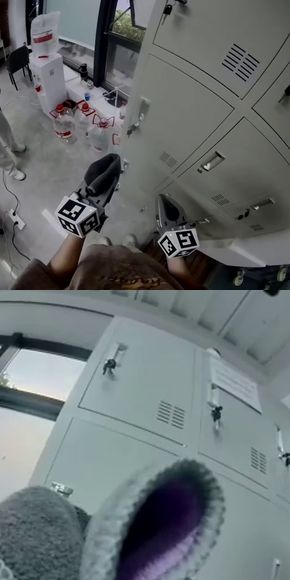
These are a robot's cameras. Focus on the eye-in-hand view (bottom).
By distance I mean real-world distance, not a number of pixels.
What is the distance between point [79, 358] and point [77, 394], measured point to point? 141.1cm
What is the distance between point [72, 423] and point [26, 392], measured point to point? 106.2cm
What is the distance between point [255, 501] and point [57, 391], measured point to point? 144.1cm
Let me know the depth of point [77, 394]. 41.2cm
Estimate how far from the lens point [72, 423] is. 36.9cm
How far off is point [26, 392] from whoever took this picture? 115.0cm
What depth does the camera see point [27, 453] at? 109.9cm
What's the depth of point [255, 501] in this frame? 45.4cm
